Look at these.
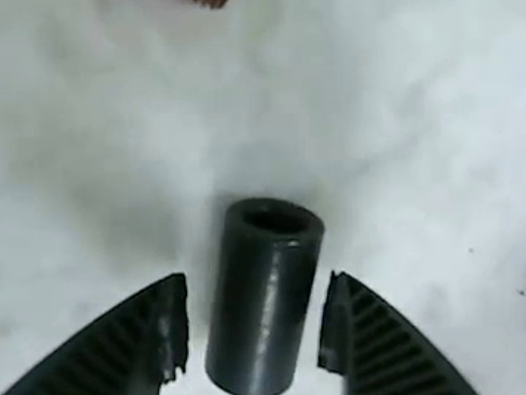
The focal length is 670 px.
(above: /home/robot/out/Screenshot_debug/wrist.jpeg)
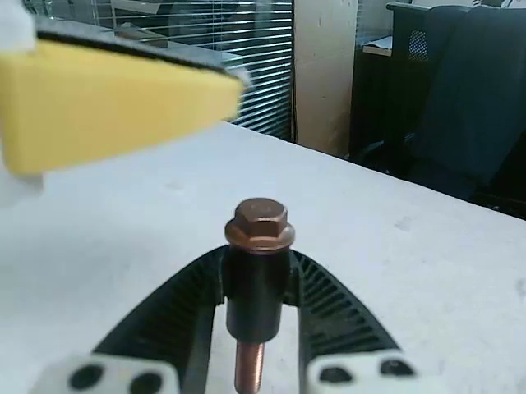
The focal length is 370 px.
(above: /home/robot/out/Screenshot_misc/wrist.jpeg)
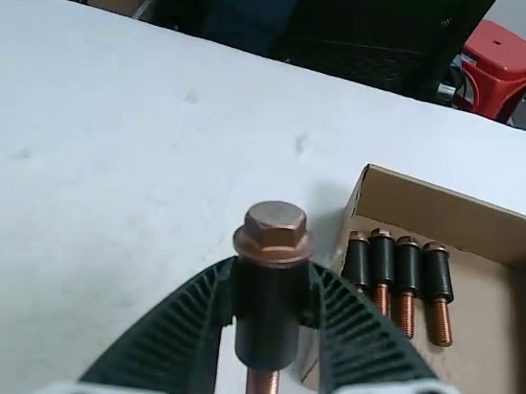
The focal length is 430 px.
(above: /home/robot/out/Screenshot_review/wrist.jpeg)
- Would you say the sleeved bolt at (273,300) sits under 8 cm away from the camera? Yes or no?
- No.
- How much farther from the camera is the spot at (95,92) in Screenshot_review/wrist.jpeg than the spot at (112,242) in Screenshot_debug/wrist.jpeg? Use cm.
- 26.0 cm.
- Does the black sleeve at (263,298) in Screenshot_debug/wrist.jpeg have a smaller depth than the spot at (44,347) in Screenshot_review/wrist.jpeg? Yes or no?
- Yes.
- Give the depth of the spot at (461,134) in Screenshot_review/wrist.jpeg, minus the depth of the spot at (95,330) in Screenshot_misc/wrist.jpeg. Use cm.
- 18.5 cm.
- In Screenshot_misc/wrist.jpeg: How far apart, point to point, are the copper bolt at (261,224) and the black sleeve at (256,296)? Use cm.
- 2.5 cm.
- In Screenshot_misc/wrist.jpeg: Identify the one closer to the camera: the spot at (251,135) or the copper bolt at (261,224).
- The copper bolt at (261,224).
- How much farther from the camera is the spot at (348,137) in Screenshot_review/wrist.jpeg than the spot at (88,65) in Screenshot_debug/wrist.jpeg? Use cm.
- 29.0 cm.
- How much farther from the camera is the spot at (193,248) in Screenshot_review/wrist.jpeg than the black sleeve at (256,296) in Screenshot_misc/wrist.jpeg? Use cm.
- 17.6 cm.
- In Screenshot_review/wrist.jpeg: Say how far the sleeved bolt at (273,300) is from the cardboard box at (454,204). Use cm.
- 23.5 cm.
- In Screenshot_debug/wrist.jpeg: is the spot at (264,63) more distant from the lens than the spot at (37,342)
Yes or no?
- No.
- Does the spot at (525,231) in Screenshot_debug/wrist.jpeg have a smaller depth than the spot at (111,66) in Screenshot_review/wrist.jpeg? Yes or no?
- Yes.
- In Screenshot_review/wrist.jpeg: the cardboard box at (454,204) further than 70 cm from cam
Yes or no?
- No.
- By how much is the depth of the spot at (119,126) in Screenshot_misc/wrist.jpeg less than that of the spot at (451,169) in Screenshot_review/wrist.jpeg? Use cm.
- 31.4 cm.
